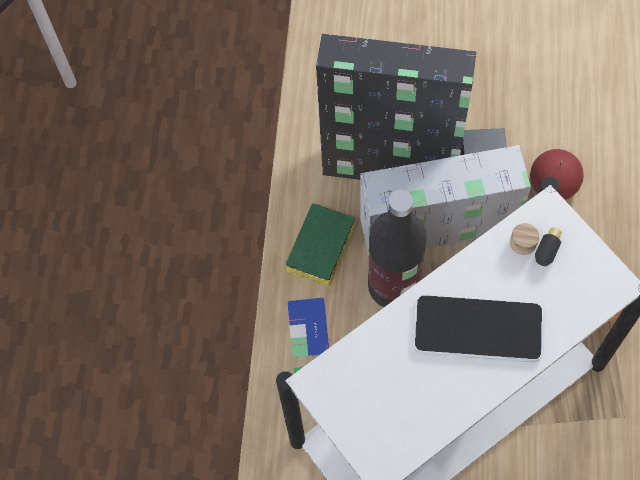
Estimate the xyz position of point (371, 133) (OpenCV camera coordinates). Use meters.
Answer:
(0.072, -0.149, 1.664)

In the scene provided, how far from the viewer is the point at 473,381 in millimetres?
1363

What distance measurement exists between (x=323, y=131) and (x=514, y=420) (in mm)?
484

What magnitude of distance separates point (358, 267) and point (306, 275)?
0.080 metres

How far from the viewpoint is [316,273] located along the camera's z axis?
172.1 cm

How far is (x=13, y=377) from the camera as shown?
2.604 metres

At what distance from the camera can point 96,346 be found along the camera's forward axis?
8.613 ft

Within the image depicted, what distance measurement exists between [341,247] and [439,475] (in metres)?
0.356

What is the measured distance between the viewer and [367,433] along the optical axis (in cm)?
134.3

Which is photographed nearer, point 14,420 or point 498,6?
point 498,6

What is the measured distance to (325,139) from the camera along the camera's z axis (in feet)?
5.586

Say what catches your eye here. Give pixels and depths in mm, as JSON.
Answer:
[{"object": "plug", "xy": [548, 247], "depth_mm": 1398}, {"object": "card", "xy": [308, 327], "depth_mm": 1722}]

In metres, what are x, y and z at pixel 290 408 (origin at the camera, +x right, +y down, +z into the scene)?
(-0.036, 0.205, 1.446)

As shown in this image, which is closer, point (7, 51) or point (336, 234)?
point (336, 234)

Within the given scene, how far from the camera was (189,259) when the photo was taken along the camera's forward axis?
2.698 m

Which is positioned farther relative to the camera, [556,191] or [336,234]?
[336,234]

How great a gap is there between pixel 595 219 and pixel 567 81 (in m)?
0.238

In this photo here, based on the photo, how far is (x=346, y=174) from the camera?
179.9 cm
